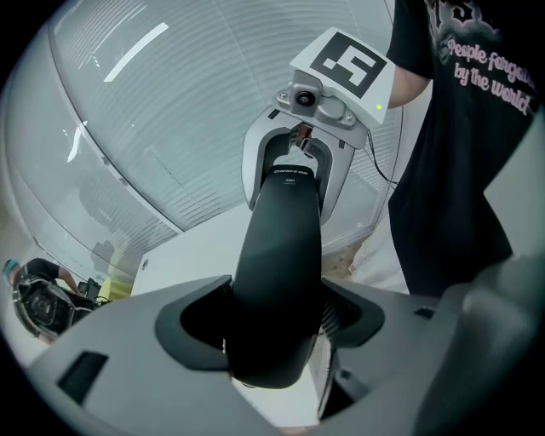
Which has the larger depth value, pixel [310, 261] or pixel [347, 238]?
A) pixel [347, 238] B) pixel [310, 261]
A
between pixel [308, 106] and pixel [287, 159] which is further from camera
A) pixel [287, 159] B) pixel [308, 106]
A
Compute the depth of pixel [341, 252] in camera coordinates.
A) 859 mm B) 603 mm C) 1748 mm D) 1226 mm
A
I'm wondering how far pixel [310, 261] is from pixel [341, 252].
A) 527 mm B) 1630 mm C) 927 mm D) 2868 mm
C
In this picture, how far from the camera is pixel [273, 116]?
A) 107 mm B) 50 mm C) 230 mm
A
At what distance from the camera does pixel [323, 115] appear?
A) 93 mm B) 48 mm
A
